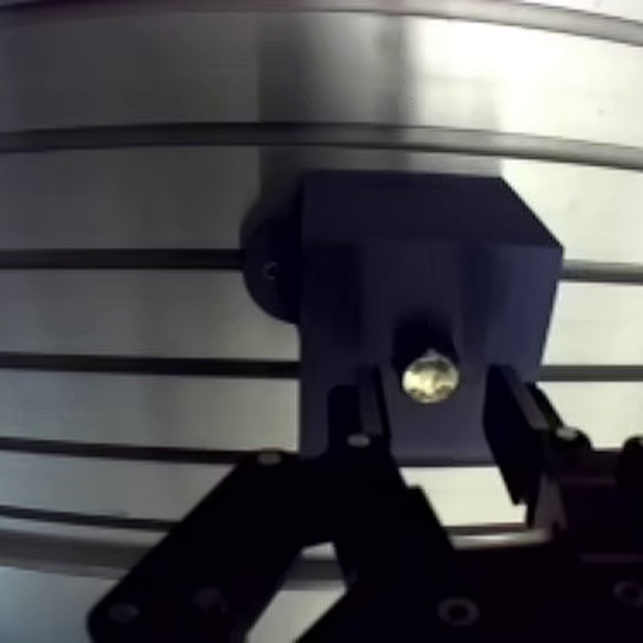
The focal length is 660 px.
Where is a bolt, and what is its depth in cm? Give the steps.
Pixel: (430, 380)
Endpoints: (411, 398), (450, 359)
Span in pixels = sqrt((450 - 411)^2 + (398 - 359)^2) = 55 px
Real span: about 1.6 cm
Depth = focal length * real span / span in pixels = 660 * 1.6 / 55 = 19.2 cm
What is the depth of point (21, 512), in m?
0.328
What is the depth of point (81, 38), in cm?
20.8
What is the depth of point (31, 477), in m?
0.310
